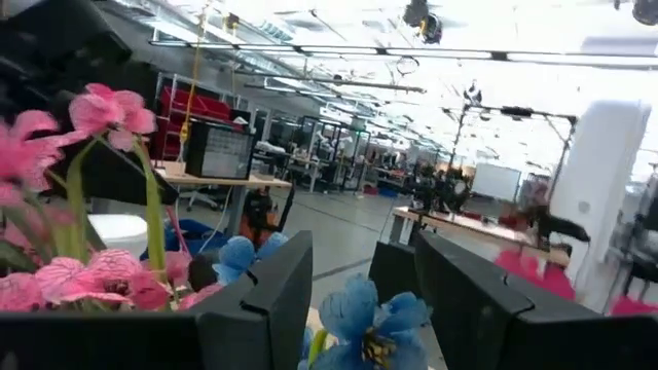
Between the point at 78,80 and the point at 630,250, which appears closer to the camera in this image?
the point at 78,80

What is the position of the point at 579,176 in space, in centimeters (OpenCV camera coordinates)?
(284.6, -11.7, 376.6)

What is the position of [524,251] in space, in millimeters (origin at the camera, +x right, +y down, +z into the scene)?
(1316, 439, 2237)

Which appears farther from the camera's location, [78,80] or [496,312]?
[78,80]

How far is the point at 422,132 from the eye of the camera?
5.295 m

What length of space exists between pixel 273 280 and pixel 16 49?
24.6 cm

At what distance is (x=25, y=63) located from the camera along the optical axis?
0.204 metres

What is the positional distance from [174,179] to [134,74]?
2658mm

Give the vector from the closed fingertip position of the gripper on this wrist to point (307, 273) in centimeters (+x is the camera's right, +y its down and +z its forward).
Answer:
(-1.7, 0.5, -1.8)

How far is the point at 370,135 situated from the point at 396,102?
657 mm

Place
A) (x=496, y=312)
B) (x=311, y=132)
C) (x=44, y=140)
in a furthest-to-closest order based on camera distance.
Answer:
(x=311, y=132)
(x=44, y=140)
(x=496, y=312)

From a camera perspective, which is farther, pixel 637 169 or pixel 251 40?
pixel 251 40

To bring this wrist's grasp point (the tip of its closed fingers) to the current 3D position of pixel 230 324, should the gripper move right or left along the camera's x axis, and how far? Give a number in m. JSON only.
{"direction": "left", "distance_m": 0.024}

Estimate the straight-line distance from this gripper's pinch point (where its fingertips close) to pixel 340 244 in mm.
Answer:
3838

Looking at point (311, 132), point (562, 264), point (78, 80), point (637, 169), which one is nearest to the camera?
point (78, 80)

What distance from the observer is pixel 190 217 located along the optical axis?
10.881 feet

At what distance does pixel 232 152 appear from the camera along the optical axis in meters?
2.482

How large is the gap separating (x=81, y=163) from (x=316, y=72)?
5.444 metres

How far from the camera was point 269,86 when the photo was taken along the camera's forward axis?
5346 millimetres

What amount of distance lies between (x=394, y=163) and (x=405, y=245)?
2.928 metres

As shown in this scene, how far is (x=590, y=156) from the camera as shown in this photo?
3.704 metres

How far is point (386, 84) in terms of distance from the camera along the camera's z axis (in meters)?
5.191

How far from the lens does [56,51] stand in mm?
205

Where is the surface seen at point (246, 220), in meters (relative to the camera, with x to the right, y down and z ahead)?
(-0.807, 0.325, 3.183)

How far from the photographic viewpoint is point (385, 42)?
14.031 ft

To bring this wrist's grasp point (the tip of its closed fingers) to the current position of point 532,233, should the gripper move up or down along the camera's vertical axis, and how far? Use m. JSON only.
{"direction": "down", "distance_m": 0.353}

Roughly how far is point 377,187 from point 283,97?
2145 millimetres
